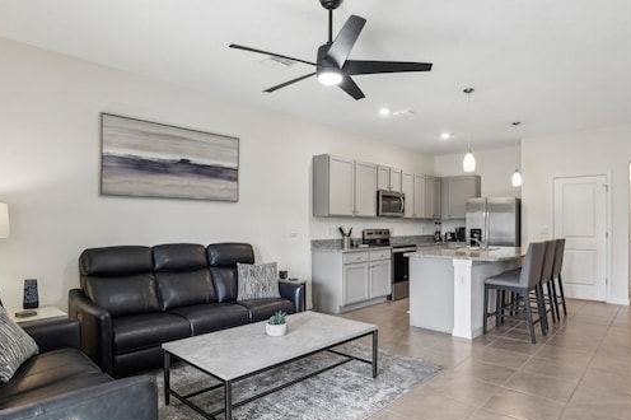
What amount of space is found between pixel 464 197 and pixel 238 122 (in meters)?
4.87

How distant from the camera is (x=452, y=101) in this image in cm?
466

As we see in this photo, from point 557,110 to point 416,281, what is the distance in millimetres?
2902

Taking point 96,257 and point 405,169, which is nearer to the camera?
point 96,257

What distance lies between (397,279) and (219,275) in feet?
10.6

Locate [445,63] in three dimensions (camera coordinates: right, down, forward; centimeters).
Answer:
(121, -135, 357)

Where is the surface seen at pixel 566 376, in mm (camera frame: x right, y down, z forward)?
(2032, 1342, 2947)

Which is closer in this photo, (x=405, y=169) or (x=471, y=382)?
(x=471, y=382)

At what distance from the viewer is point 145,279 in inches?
142

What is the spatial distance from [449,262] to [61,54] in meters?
4.29

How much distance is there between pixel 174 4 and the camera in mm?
2730

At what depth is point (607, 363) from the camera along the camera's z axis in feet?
10.5

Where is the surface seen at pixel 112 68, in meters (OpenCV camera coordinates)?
(-1.93, -1.34, 3.83)

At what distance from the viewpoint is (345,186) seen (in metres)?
5.74

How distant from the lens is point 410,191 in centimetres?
709

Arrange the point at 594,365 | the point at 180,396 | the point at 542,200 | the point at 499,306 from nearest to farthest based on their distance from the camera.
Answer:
the point at 180,396 < the point at 594,365 < the point at 499,306 < the point at 542,200

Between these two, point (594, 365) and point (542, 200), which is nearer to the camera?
point (594, 365)

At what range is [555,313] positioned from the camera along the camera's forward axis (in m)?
4.81

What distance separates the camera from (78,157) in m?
3.60

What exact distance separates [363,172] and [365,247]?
3.94ft

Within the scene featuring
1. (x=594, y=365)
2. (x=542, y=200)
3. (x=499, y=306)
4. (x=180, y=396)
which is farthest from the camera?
(x=542, y=200)

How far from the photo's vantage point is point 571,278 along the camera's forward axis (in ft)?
19.9

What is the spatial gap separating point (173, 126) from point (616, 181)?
20.5ft
